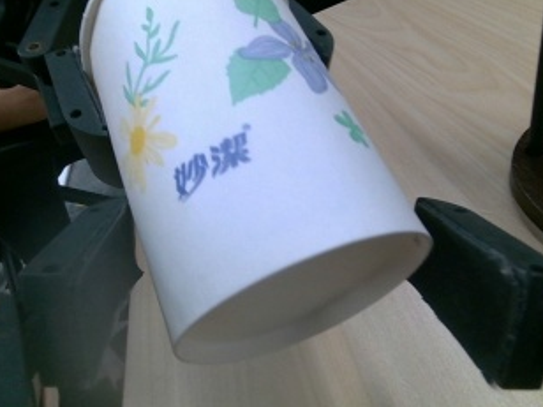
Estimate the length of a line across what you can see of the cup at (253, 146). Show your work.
Real size ≈ 4.7 cm
Edges: (125, 187), (352, 115)
Apparent size = √((352 - 125)² + (187 - 115)²) = 238 px
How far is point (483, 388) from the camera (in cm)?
13.5
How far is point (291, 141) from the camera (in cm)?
6.4
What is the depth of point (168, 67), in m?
0.075
